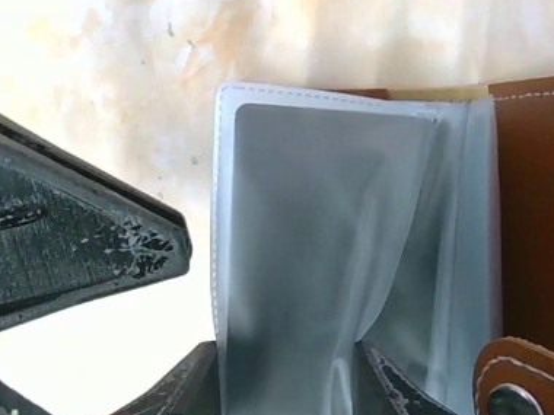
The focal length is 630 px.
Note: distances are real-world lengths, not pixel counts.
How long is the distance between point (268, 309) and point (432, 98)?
6.8cm

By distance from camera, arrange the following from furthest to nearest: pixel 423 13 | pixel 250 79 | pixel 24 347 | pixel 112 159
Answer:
pixel 24 347, pixel 112 159, pixel 250 79, pixel 423 13

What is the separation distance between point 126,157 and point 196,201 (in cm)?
4.1

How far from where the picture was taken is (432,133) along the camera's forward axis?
139 millimetres

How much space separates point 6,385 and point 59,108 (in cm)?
15.5

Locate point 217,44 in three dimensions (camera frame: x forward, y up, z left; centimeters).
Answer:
(21.3, 5.3, 1.9)

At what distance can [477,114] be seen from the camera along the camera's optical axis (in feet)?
0.446

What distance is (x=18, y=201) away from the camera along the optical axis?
0.146m

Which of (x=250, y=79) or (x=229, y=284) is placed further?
(x=250, y=79)

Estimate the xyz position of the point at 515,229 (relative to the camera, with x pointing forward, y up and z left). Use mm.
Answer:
(127, -5, -49)

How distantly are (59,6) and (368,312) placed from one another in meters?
0.199

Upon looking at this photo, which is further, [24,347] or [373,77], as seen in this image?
[24,347]

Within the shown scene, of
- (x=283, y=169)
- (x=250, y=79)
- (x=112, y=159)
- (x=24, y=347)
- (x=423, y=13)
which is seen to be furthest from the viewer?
(x=24, y=347)

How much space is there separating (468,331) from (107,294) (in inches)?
3.37

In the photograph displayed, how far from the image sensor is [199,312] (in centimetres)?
23.0

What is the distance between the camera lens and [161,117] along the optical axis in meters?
0.234

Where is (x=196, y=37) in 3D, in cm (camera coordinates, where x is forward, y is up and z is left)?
(21.9, 5.7, 2.7)

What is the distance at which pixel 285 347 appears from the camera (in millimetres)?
139

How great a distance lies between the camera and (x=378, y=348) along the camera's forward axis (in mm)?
143

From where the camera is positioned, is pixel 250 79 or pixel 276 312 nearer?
pixel 276 312

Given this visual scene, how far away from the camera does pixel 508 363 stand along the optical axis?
0.095 metres

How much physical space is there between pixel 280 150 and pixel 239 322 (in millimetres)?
38

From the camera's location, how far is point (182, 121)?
0.227 metres
